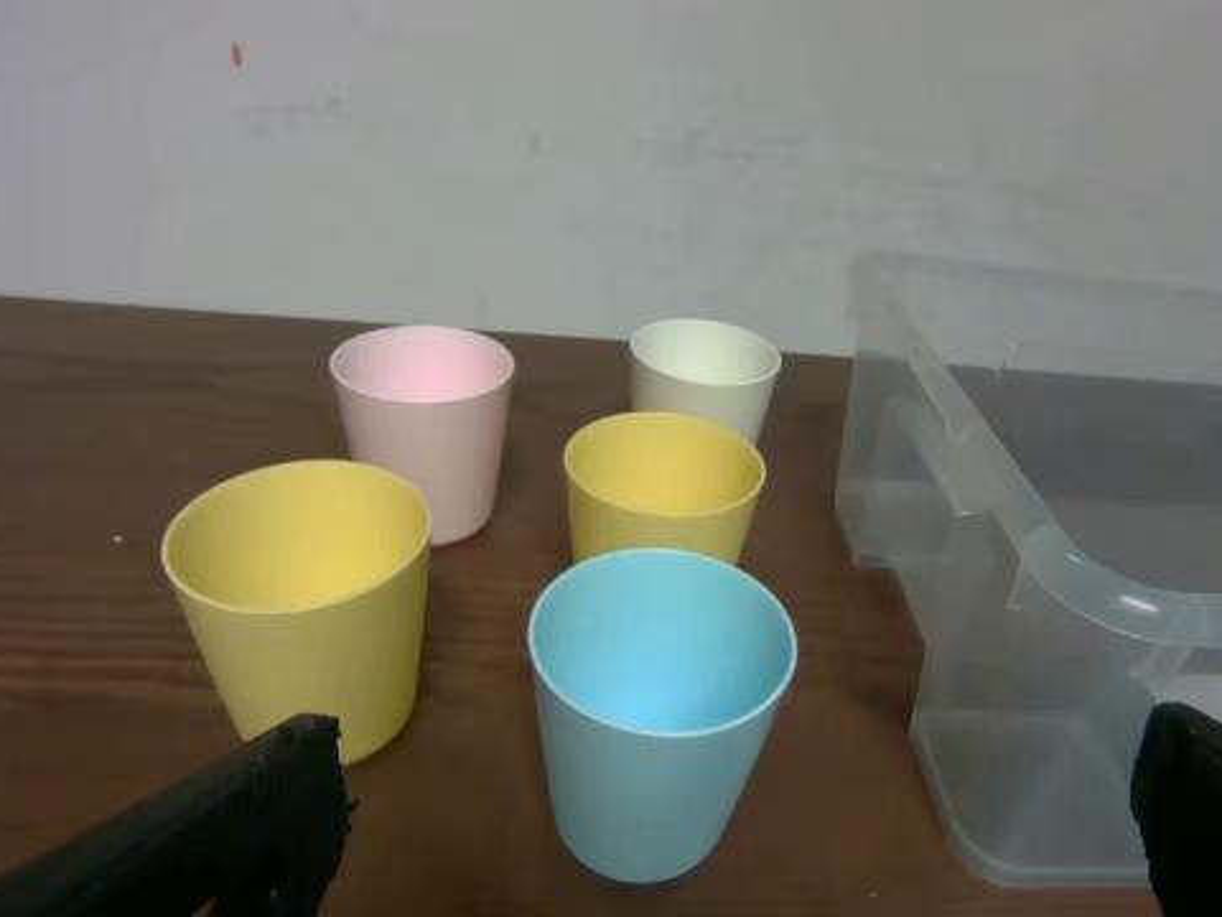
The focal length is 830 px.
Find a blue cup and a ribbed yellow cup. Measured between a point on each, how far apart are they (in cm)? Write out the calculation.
Blue cup: pixel (663, 638), depth ≈ 27.7 cm
Ribbed yellow cup: pixel (296, 548), depth ≈ 29.1 cm
Offset across the image ≈ 13.4 cm
Depth offset = 29.1 − 27.7 = 1.4 cm
Distance = √(offset across the image² + depth offset²) = √(13.4² + 1.4²) = 13.5 cm
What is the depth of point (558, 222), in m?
0.56
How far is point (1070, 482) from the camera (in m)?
0.49
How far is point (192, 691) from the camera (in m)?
0.29
